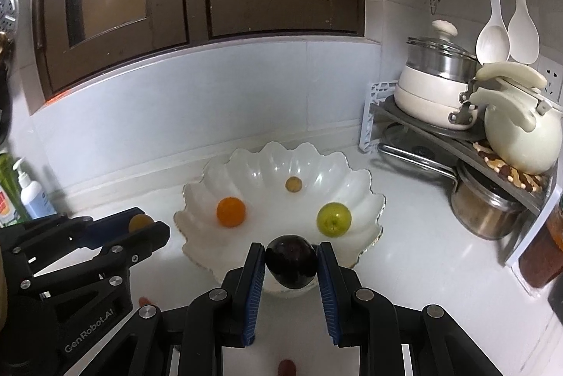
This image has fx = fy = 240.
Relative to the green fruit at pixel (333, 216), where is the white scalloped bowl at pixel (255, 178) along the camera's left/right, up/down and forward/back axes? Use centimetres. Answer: 11.7cm left, then 5.3cm up, then 10.0cm forward
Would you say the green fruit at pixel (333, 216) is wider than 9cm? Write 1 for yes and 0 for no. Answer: 0
